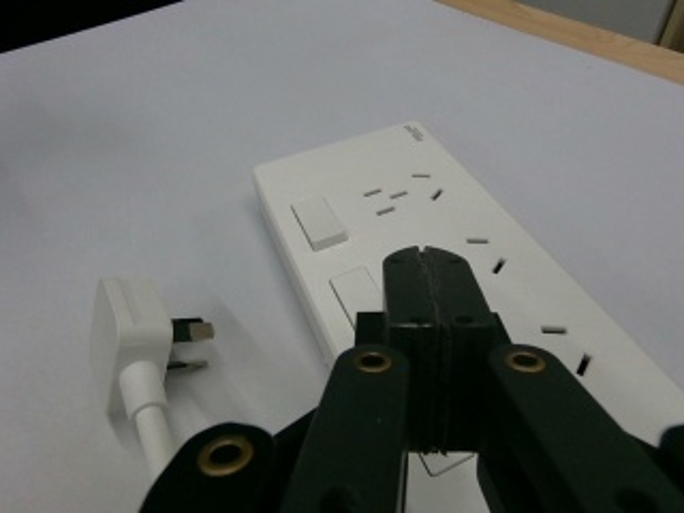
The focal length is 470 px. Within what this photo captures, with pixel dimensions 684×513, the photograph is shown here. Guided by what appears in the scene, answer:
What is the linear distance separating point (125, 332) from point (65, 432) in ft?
0.168

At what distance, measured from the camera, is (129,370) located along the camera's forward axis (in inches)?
5.57

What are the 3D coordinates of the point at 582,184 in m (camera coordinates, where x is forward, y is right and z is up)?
(0.221, 0.119, 0.036)

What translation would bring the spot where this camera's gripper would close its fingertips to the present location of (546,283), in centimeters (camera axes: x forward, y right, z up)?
(4.2, 5.1, -0.3)

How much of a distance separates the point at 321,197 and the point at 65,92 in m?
0.240

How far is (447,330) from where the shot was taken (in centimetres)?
7.4

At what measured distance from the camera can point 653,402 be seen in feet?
0.399

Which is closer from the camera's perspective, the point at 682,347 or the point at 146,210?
the point at 682,347

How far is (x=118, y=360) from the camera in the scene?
14.1cm

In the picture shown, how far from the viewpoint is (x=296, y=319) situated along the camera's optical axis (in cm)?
18.3

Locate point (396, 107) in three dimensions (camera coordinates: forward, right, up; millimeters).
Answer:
(283, 34, 91)

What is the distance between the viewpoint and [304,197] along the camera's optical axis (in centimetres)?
19.4

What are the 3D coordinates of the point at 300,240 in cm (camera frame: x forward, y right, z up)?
(17.8, -1.5, 0.6)

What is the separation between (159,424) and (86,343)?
7.4cm

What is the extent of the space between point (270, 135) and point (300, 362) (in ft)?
0.498

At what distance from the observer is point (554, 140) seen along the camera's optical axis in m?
0.248

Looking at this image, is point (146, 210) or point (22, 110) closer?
point (146, 210)

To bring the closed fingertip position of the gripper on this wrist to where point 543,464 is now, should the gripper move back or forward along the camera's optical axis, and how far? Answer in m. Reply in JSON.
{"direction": "back", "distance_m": 0.062}

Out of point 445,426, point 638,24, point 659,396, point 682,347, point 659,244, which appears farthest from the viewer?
point 638,24

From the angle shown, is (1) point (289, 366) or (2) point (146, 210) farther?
(2) point (146, 210)

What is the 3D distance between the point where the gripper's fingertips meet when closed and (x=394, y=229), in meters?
0.068

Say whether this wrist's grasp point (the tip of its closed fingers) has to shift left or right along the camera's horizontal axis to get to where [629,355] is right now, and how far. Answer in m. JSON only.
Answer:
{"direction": "right", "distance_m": 0.068}

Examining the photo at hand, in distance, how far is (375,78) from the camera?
310 millimetres

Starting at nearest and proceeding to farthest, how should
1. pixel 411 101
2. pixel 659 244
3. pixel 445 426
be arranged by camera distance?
pixel 445 426 < pixel 659 244 < pixel 411 101

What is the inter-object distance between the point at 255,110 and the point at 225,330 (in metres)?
0.162

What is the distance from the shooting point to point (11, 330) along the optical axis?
193 mm

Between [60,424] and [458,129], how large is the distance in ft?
0.750
